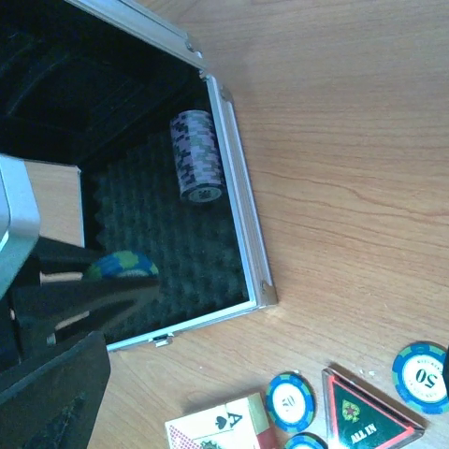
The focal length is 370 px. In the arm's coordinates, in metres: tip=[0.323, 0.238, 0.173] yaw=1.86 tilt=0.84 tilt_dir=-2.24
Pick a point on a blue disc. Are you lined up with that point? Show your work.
Blue disc: pixel (417, 367)
Where the gripper would land if it went straight down: (417, 324)
Error right in the image ~ -0.001 m
Error up in the image ~ -0.026 m
Image right, in the arm's axes = (cos(yaw), sin(yaw)) = (cos(1.86), sin(1.86)) = (-0.285, 0.958)
Image up, in the arm's axes = (-sin(yaw), cos(yaw)) = (-0.958, -0.285)
Move = error right * image right + error up * image up = -0.001 * (-0.285, 0.958) + (-0.026) * (-0.958, -0.285) = (0.025, 0.006) m
New position = tip + move = (0.323, 0.238) + (0.025, 0.006) = (0.348, 0.244) m
Distance to move = sqrt(0.025**2 + 0.006**2) = 0.026 m
Lined up (within 0.02 m)? 0.026 >= 0.02, so no
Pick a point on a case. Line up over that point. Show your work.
Case: pixel (85, 79)
Where the gripper would land if it went straight down: (417, 324)
Error right in the image ~ -0.242 m
Error up in the image ~ 0.200 m
Image right, in the arm's axes = (cos(yaw), sin(yaw)) = (cos(1.86), sin(1.86)) = (-0.285, 0.958)
Image up, in the arm's axes = (-sin(yaw), cos(yaw)) = (-0.958, -0.285)
Move = error right * image right + error up * image up = -0.242 * (-0.285, 0.958) + 0.200 * (-0.958, -0.285) = (-0.123, -0.289) m
New position = tip + move = (0.323, 0.238) + (-0.123, -0.289) = (0.200, -0.051) m
Distance to move = sqrt((-0.123)**2 + (-0.289)**2) = 0.314 m
Already lined up (within 0.02 m)? 0.314 >= 0.02, so no
